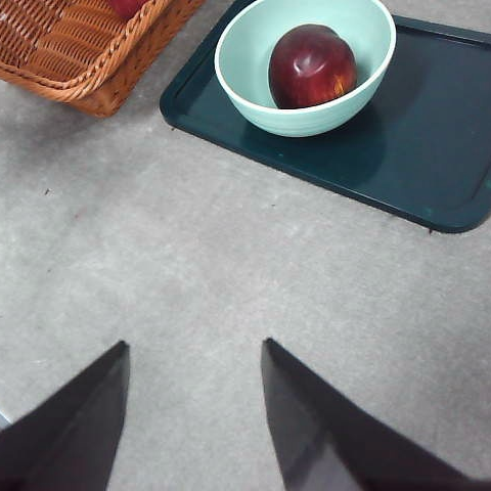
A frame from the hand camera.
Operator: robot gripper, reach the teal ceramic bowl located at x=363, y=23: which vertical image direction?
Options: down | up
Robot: up
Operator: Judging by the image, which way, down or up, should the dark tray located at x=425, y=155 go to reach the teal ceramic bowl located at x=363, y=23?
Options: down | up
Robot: up
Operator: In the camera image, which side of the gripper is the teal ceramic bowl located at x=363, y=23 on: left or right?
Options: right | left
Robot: right
